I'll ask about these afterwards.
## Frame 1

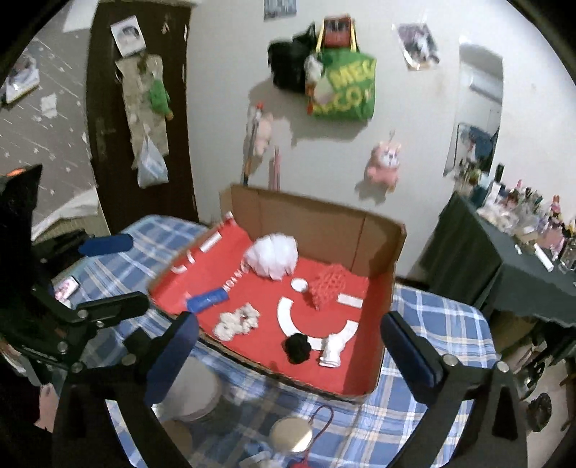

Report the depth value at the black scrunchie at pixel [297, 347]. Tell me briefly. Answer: Its depth is about 27.6 cm.
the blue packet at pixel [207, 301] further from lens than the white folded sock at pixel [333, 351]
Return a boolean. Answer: True
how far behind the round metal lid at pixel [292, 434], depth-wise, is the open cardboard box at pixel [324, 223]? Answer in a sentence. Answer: The open cardboard box at pixel [324, 223] is 25.7 cm farther back.
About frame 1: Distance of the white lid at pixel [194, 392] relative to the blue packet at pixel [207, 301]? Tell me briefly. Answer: I get 22.0 cm.
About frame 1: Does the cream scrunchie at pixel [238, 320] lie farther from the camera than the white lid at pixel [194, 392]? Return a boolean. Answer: True
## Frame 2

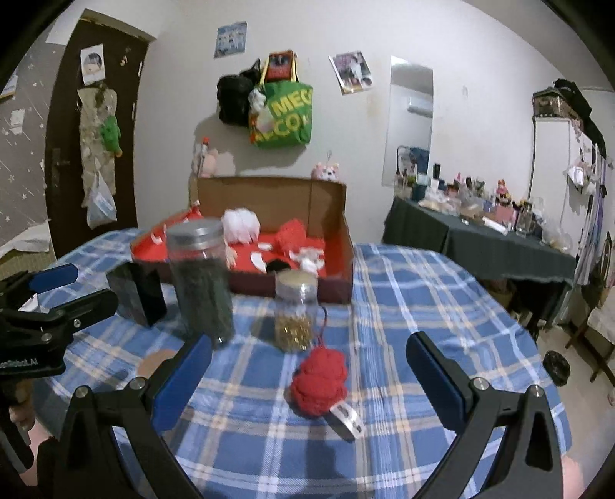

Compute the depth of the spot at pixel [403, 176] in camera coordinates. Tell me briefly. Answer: 127.6 cm from the camera.
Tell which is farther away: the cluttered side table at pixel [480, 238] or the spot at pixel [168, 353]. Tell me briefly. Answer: The cluttered side table at pixel [480, 238] is further away.
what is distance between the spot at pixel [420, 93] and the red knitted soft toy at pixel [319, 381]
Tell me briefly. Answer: About 160.8 cm, straight-line.
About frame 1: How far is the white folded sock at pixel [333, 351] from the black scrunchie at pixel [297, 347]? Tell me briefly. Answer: I'd say 5.1 cm.
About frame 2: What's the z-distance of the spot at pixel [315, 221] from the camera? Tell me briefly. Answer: Roughly 53.2 cm from the viewpoint.
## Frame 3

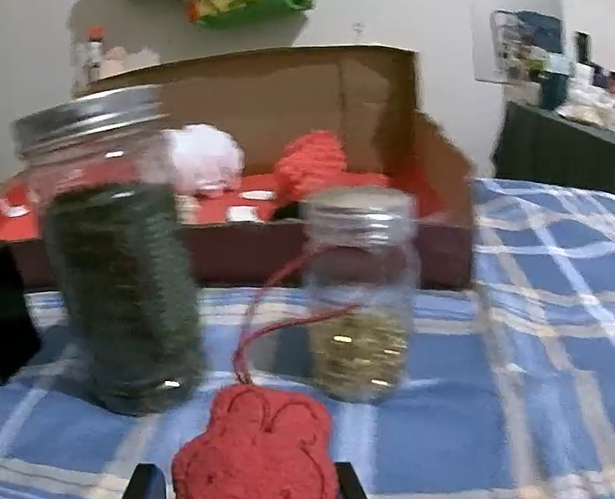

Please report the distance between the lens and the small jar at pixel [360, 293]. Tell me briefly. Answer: Roughly 17.2 cm from the viewpoint.
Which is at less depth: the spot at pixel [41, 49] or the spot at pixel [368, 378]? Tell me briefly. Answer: The spot at pixel [368, 378], it seems.
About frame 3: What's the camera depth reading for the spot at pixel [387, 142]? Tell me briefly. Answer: I'd estimate 48.8 cm.
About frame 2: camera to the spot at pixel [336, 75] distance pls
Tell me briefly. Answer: I'd estimate 103.9 cm.
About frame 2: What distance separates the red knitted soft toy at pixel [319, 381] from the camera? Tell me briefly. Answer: 17.1 cm from the camera.
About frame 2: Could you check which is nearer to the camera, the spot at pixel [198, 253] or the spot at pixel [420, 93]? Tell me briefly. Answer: Going with the spot at pixel [198, 253].
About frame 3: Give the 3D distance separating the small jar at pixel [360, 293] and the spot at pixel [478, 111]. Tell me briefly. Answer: Just about 131.6 cm.
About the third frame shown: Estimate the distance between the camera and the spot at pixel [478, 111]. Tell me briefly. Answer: Maybe 130.9 cm.
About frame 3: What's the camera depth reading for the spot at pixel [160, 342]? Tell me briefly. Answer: Approximately 17.2 cm.
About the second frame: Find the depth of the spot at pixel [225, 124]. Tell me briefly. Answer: Roughly 118.2 cm from the viewpoint.
